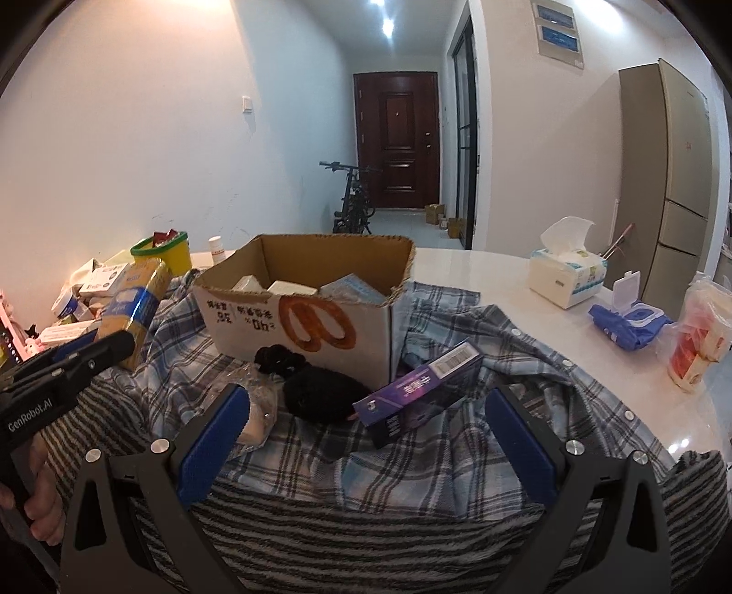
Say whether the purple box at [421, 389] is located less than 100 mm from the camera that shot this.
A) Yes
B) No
B
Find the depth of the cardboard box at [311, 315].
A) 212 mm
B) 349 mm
A
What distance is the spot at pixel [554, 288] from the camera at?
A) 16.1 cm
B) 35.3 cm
B
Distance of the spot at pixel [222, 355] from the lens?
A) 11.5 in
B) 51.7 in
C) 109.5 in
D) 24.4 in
A
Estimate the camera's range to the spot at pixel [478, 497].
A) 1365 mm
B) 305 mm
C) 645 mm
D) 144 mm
D
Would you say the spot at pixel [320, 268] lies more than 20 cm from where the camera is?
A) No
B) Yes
B
